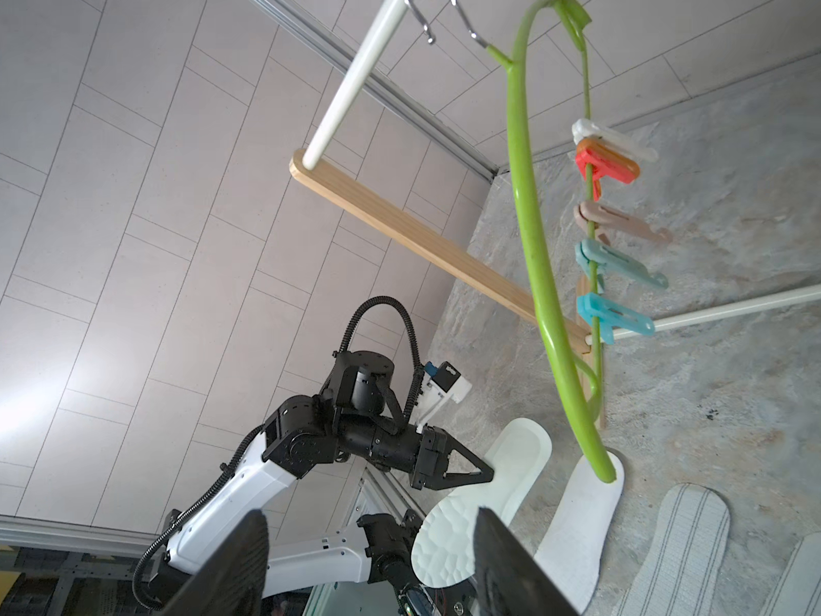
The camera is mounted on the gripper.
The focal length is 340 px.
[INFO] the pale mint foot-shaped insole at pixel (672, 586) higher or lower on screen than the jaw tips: lower
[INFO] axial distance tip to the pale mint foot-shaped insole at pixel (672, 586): 6 inches
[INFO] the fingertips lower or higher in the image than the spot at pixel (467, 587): higher
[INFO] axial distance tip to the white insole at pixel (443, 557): 8 inches
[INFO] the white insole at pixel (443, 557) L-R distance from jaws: 4 inches to the right
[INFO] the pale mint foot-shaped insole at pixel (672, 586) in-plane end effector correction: 12 inches to the right / 11 inches down
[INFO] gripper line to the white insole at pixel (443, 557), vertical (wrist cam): 13 inches down
